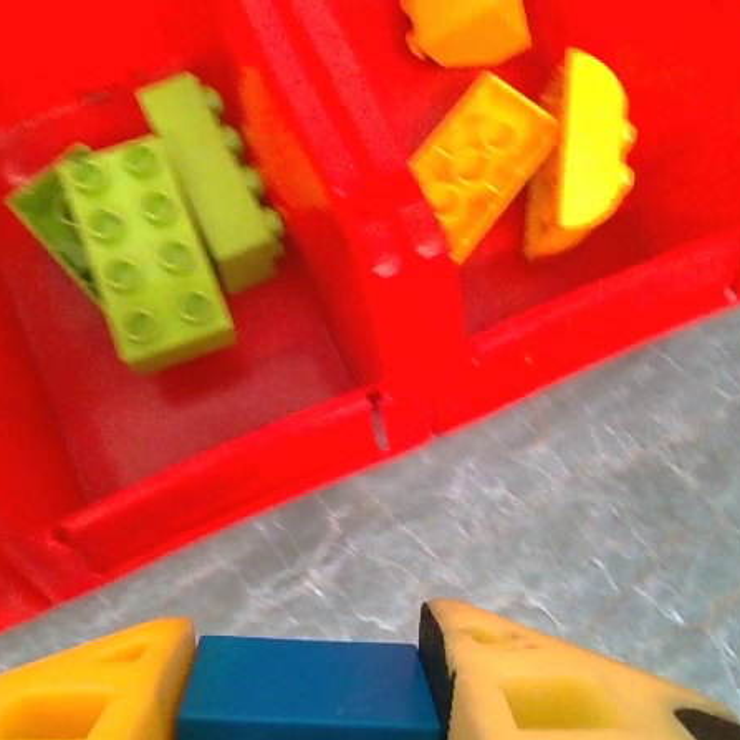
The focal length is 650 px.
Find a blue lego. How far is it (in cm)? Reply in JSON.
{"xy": [282, 715], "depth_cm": 7.2}
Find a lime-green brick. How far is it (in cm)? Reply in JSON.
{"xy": [153, 272], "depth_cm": 18.6}
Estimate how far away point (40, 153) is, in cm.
23.6
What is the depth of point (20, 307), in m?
0.226
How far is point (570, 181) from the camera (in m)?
0.204
